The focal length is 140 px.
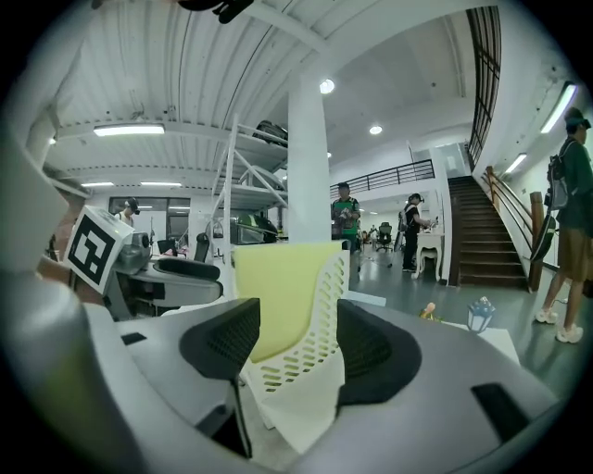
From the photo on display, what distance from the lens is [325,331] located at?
0.285 m

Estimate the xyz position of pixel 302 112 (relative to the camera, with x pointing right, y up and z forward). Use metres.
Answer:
(0.032, 0.957, 0.931)

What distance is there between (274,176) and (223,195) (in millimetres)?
482

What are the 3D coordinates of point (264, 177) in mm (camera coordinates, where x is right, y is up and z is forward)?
(-288, 459, 1128)

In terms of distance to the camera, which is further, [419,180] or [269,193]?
[419,180]

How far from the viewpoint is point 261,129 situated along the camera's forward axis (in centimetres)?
101.2

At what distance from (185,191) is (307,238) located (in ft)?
17.001

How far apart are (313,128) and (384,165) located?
6338 mm

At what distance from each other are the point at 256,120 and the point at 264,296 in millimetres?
2427

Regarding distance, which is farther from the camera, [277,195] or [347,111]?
[347,111]

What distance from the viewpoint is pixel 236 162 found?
1.304 metres

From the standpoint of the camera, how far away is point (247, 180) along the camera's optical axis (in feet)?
3.510

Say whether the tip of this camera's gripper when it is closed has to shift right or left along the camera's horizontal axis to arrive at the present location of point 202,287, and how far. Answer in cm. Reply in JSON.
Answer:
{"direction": "left", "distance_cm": 9.9}

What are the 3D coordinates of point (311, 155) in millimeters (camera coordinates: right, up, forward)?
(97, 561, 956)

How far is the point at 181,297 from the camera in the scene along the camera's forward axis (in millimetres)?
117

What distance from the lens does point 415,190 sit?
4.469 meters

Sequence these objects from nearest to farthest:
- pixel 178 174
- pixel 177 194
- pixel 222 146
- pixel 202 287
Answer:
pixel 202 287 → pixel 222 146 → pixel 178 174 → pixel 177 194

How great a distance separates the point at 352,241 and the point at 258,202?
1.458 meters

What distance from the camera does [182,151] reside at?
2263 millimetres

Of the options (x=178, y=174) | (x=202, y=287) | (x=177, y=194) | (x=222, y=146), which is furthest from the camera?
(x=177, y=194)

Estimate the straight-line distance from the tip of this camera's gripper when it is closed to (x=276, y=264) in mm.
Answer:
135

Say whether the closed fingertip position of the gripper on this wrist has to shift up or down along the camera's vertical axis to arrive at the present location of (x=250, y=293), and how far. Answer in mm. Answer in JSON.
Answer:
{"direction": "down", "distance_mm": 49}

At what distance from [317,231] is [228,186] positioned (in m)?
0.668

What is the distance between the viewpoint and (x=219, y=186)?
191.3 centimetres

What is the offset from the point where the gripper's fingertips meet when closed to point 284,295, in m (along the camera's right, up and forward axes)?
(-0.018, -0.066, 0.137)

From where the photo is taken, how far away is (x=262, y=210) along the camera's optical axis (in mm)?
1857

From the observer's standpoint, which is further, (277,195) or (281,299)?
(277,195)
